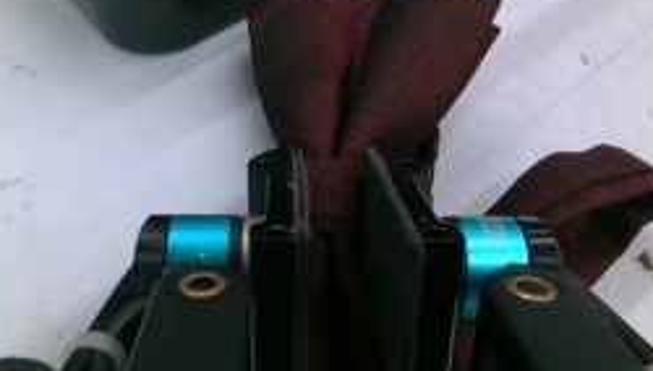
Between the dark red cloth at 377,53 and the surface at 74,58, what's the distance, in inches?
Approximately 3.2 inches.

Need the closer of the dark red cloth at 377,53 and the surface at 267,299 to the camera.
The surface at 267,299.

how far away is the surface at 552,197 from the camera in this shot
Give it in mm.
Approximately 103 millimetres.

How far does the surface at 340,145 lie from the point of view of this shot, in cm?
Approximately 10.7 centimetres.

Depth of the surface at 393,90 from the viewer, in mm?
Approximately 109 millimetres.

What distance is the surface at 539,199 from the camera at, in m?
Approximately 0.103 metres.

